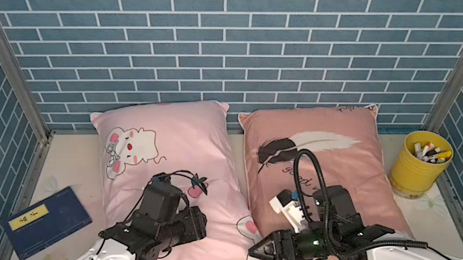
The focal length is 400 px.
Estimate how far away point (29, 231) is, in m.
1.01
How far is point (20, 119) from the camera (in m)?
1.15
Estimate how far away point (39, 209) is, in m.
1.05
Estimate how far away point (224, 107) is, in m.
1.20
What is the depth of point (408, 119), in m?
1.24
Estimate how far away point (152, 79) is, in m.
1.13
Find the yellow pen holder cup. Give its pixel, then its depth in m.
(421, 159), 0.994 m
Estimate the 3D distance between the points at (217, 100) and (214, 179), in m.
0.30
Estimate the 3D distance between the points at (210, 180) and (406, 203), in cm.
53.3
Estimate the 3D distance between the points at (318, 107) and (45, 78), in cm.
77.5
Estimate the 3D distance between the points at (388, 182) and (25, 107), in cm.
103.5
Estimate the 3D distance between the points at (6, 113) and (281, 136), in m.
0.74
